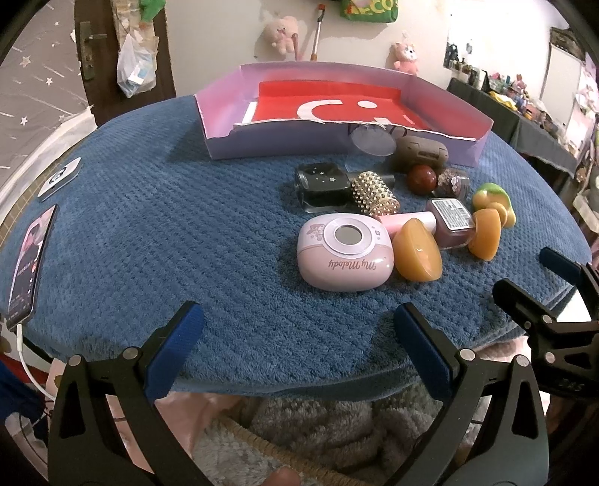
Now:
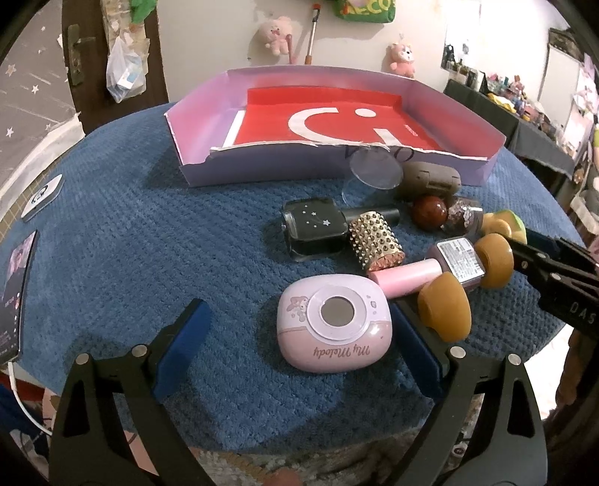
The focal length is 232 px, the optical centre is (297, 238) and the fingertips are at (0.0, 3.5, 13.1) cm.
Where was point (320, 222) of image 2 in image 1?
[327, 179]
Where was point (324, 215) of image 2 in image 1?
[331, 174]
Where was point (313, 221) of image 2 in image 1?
[322, 178]
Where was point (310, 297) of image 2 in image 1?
[326, 224]
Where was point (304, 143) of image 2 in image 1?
[313, 120]
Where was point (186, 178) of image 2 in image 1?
[209, 152]
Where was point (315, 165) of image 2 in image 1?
[322, 141]
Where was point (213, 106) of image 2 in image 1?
[230, 95]
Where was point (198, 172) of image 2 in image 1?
[221, 146]
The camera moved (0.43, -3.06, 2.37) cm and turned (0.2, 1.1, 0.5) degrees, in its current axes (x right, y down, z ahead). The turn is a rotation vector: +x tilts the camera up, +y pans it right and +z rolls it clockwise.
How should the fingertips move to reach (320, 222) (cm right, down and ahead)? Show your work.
Match in image 1: (327, 179)
Lens distortion: small
Without the rotation = (327, 179) rotated by (-0.2, -1.1, -0.5) degrees = (322, 180)
Shift in y = 180 - 222 = -42 px
Pixels from centre = 180 - 238 = -58 px
Depth = (focal length × move down - pixels from centre × move ahead) / shift = (232 × (-3.06) - (-58) × 2.37) / (-42) = (-709.92 - (-137.46)) / (-42) = -572.46 / (-42) = 13.6 cm
Right of the camera = (x - centre x) × depth / focal length = (320 - 297) × 13.6 / 232 = 1.3 cm
Down from the camera = (y - centre y) × depth / focal length = (222 - 238) × 13.6 / 232 = -0.9 cm
From the fingertips = (right, down, depth) - fingertips = (1.3, -0.9, 13.6) - (0.0, 3.5, 13.1) = (1.3, -4.4, 0.5) cm
Would closing now pinch that exact spot? no
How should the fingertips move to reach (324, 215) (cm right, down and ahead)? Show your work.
Match in image 1: (331, 174)
Lens distortion: small
Without the rotation = (331, 174) rotated by (-0.2, -1.1, -0.5) degrees = (326, 175)
Shift in y = 175 - 215 = -40 px
Pixels from centre = 175 - 238 = -63 px
Depth = (focal length × move down - pixels from centre × move ahead) / shift = (232 × (-3.06) - (-63) × 2.37) / (-40) = (-709.92 - (-149.31)) / (-40) = -560.61 / (-40) = 14.0 cm
Right of the camera = (x - centre x) × depth / focal length = (324 - 297) × 14.0 / 232 = 1.6 cm
Down from the camera = (y - centre y) × depth / focal length = (215 - 238) × 14.0 / 232 = -1.4 cm
From the fingertips = (right, down, depth) - fingertips = (1.6, -1.4, 14.0) - (0.0, 3.5, 13.1) = (1.6, -4.9, 0.9) cm
Would closing now pinch that exact spot? no
